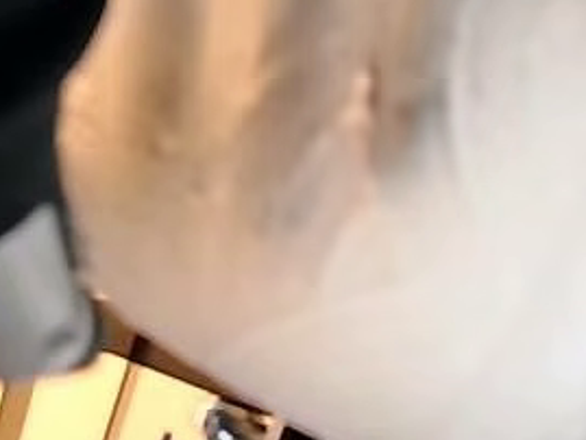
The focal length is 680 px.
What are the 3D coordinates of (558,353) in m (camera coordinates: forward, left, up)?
(0.078, -0.028, -0.014)

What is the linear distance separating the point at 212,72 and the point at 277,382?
37 mm

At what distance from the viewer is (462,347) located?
3.08 inches

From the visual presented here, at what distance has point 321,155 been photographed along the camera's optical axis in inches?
2.89

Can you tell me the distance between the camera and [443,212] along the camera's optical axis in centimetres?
7.6

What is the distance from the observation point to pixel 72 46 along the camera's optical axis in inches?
2.31

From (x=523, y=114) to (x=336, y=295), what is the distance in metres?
0.027

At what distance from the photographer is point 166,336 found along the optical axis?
86mm

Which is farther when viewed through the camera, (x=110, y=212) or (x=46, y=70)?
(x=110, y=212)

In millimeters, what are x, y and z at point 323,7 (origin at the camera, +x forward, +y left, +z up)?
(74, -3, 23)

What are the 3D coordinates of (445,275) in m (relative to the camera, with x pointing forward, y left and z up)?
(0.076, -0.016, -0.006)

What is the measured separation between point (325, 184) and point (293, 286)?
1.2cm

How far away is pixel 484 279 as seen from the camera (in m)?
0.077

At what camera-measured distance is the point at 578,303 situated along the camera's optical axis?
78 millimetres

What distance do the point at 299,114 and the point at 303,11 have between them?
1.1 centimetres

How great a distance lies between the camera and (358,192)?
0.244 ft

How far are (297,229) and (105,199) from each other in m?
0.023

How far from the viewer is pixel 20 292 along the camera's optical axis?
0.074 metres

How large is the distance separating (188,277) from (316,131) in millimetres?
23
